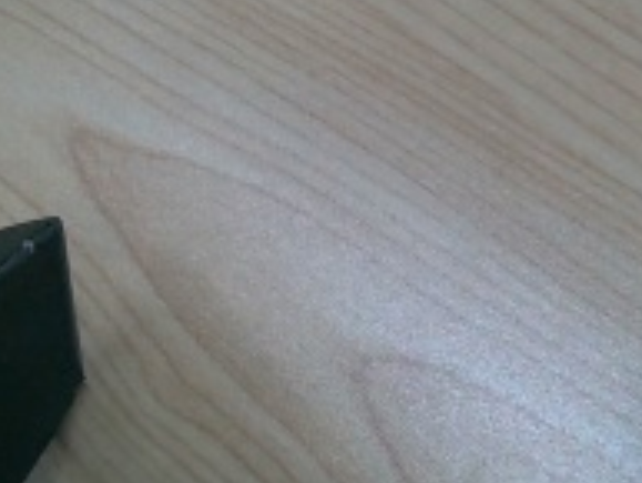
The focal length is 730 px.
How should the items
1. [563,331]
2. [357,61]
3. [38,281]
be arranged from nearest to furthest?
[38,281], [563,331], [357,61]

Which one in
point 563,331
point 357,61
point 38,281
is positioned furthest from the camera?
point 357,61

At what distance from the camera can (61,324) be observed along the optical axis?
8.3 centimetres

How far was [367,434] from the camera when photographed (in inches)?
3.71

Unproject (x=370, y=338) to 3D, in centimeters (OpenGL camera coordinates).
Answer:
(0.7, -1.3, -9.9)

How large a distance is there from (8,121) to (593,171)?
9.2cm

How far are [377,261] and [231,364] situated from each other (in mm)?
25

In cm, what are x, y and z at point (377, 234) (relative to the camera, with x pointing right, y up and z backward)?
(0.8, 0.1, -10.5)

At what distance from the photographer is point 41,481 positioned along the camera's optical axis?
0.10 m

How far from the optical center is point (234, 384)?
0.321ft

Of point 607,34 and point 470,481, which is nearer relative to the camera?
point 470,481

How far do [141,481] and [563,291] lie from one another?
0.201ft

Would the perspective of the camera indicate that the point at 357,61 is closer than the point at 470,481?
No

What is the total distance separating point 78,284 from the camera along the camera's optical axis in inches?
4.15

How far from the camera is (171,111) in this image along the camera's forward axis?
0.380ft

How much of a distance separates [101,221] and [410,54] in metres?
0.06

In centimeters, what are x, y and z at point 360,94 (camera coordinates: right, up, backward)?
(0.7, 2.4, -11.5)

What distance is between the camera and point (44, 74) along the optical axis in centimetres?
12.0

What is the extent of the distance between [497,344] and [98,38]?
82mm

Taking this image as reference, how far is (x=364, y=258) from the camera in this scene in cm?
10.4

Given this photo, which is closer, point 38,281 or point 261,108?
point 38,281

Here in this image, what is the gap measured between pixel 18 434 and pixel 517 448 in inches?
2.29

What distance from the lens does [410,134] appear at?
0.11 metres
